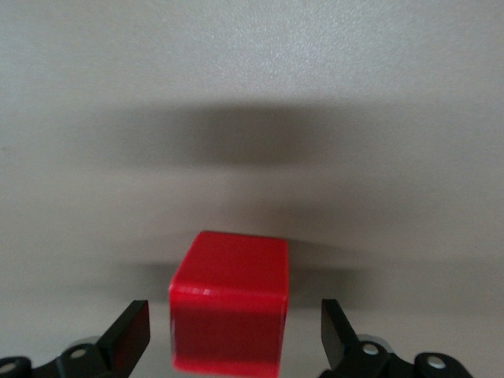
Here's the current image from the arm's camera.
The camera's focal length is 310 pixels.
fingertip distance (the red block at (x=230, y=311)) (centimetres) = 4.9
